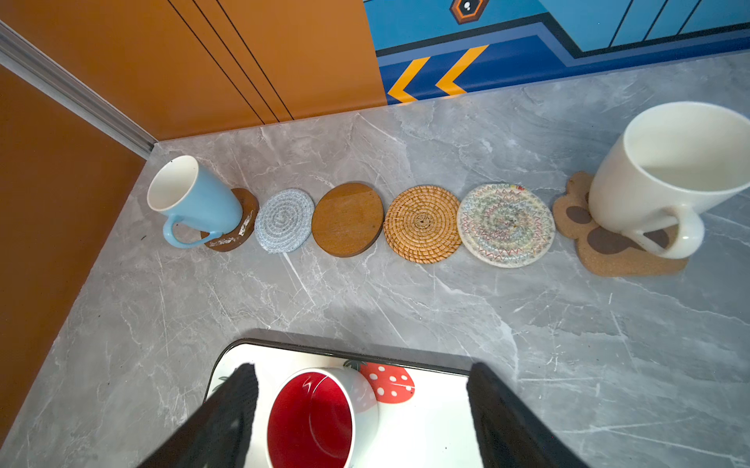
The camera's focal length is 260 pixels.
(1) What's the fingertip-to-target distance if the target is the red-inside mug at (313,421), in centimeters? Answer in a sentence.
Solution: That's about 24.5 cm.
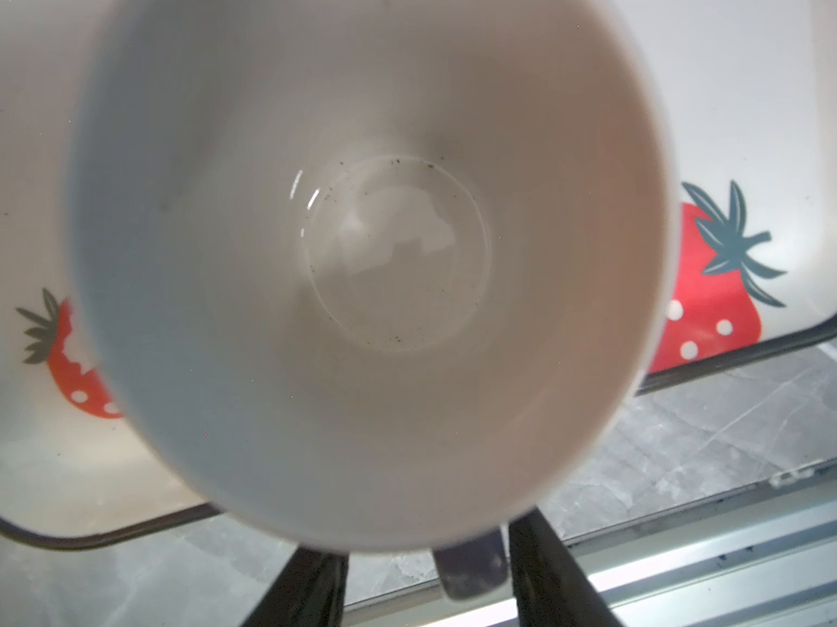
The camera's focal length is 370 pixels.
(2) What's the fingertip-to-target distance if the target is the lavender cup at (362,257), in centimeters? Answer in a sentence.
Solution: That's about 7.9 cm.
